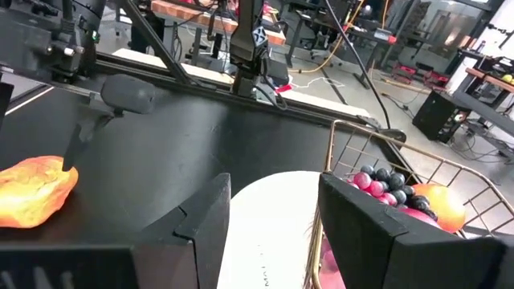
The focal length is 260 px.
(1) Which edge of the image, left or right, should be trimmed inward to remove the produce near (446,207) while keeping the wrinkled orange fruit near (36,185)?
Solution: right
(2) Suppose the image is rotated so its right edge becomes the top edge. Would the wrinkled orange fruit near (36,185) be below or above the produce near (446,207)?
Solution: below
